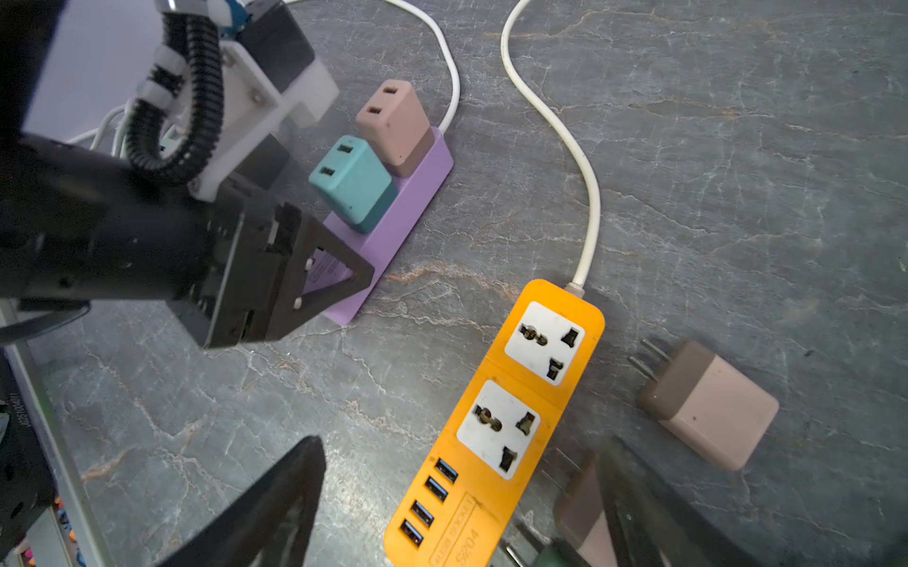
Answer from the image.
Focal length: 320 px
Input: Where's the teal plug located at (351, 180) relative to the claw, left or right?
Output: Left.
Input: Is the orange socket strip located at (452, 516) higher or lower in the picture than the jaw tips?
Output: Lower.
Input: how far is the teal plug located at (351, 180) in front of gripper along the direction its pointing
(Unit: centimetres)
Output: 14 cm.
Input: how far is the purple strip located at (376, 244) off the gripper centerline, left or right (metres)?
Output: Left: 0.06 m.
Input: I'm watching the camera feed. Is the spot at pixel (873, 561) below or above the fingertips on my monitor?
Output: Below.
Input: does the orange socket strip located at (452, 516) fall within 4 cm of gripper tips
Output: No.
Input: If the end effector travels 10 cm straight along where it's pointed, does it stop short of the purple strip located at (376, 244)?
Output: Yes.
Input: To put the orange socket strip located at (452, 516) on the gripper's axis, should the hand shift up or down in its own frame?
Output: Down.
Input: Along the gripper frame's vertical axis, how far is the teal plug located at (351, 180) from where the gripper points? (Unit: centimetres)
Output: Up: 5 cm.
